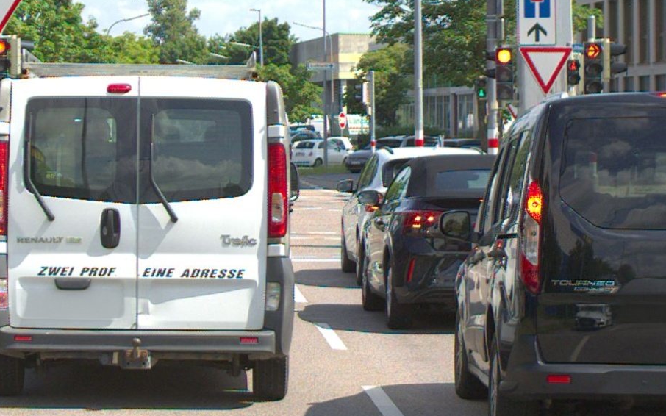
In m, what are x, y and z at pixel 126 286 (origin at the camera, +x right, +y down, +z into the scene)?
(-1.20, 0.45, 14.71)

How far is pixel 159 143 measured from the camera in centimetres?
1479

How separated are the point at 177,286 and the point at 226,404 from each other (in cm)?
94

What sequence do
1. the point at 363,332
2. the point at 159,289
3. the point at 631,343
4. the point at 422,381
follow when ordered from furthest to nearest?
the point at 363,332, the point at 422,381, the point at 159,289, the point at 631,343

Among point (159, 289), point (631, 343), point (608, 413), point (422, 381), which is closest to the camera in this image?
point (631, 343)

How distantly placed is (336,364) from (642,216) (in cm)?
593

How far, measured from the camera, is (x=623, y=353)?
12253mm

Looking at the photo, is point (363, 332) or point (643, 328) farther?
point (363, 332)

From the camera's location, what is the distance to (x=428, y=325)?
21.7 meters

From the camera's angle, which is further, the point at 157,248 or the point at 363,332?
the point at 363,332

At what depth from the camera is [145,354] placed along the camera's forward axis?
1463 cm

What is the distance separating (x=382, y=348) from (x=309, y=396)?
13.2 ft

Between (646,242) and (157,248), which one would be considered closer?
(646,242)

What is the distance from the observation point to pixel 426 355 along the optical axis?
19217 millimetres

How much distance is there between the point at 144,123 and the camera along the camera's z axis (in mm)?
14780

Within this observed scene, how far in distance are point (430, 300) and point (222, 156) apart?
4571 mm

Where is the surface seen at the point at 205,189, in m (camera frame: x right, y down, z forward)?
(-0.86, -0.13, 17.01)

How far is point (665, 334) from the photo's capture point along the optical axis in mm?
12305

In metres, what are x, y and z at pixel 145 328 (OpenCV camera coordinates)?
(-1.10, 0.70, 14.72)

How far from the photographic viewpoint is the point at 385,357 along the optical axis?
18966 millimetres

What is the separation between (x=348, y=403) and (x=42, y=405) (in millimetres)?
1893

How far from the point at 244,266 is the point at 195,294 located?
13.2 inches

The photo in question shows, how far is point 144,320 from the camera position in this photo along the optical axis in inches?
580
